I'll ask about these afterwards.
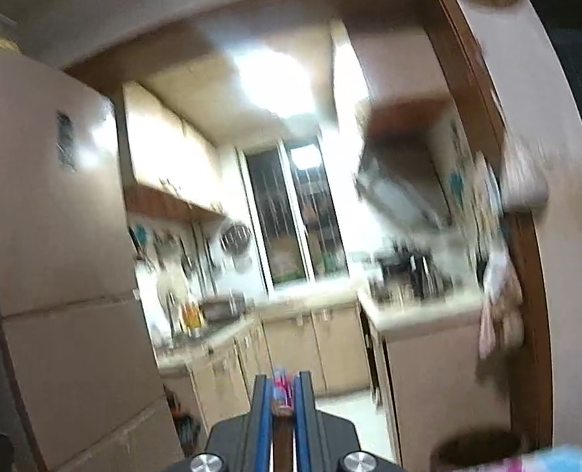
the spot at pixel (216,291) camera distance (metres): 3.47
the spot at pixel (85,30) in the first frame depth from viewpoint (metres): 1.44
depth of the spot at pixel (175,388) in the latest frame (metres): 1.58
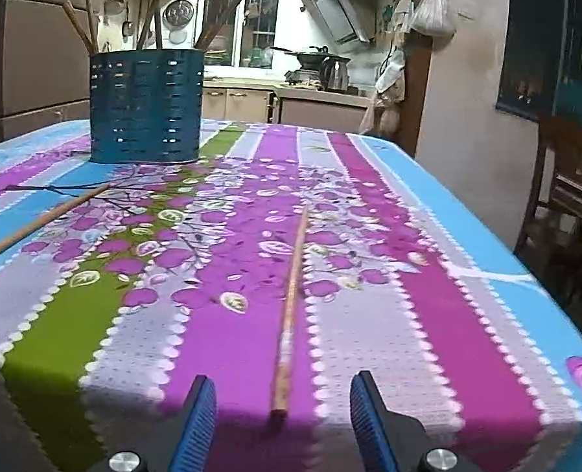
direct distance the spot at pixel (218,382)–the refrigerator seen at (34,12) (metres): 1.25
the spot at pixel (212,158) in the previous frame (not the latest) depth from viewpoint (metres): 3.35
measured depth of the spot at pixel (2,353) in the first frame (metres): 0.67
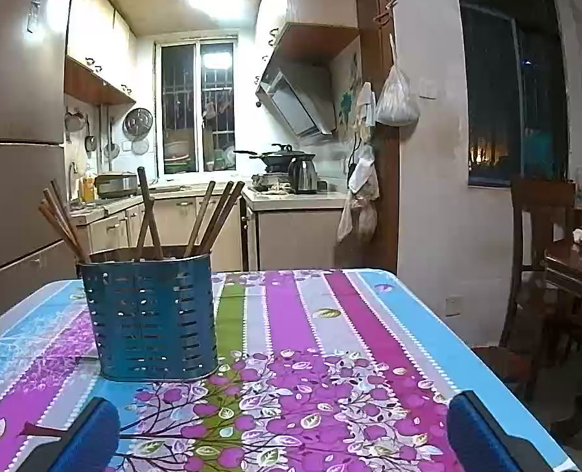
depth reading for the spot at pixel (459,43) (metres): 1.57
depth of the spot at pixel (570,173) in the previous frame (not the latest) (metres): 1.63
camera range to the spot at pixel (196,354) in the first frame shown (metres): 1.72
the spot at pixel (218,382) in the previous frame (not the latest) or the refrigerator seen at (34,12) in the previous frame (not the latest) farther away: refrigerator seen at (34,12) in the previous frame (not the latest)
